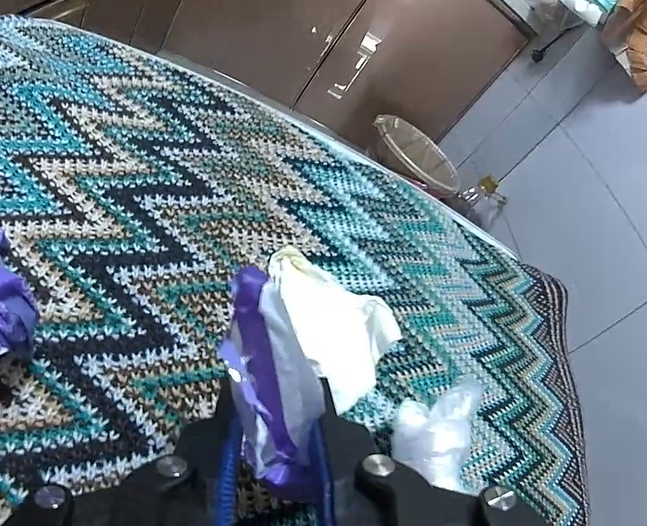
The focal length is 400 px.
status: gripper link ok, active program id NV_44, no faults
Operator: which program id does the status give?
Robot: it's NV_44
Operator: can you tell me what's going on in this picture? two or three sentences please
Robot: a dark gripper with blue inner edges is reaching over a surface covered by a zigzag-patterned cloth, with a crumpled purple and white wrapper at its jaws. a cream crumpled piece and a whitish translucent plastic wad lie nearby, and there's more purple stuff at the left edge. past the cloth you can see brown glossy cupboard-like panels, a basket-like container and a pale tiled floor.
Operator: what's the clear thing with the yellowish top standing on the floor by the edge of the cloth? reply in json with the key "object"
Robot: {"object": "bottle"}
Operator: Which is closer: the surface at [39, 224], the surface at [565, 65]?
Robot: The surface at [39, 224].
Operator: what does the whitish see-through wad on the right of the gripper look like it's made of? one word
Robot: plastic
